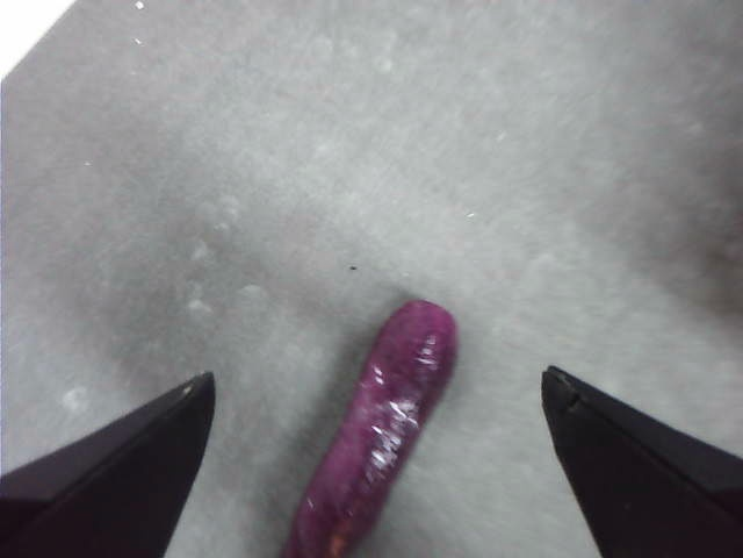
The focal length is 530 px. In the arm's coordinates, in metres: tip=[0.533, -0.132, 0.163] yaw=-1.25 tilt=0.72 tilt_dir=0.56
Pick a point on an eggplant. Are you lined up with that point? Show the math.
Eggplant: at (383, 442)
Spot straight below the gripper: (439, 424)
Error right in the image ~ -0.022 m
Error up in the image ~ -0.009 m
Image right, in the arm's axes = (cos(yaw), sin(yaw)) = (cos(-1.25), sin(-1.25)) = (0.315, -0.949)
Image up, in the arm's axes = (-sin(yaw), cos(yaw)) = (0.949, 0.315)
Move = error right * image right + error up * image up = -0.022 * (0.315, -0.949) + (-0.009) * (0.949, 0.315) = (-0.015, 0.018) m
Target = tip + move = (0.533, -0.132) + (-0.015, 0.018) = (0.518, -0.114) m
Distance to move = sqrt((-0.015)**2 + 0.018**2) = 0.023 m
Lined up (within 0.02 m)? 0.023 >= 0.02, so no
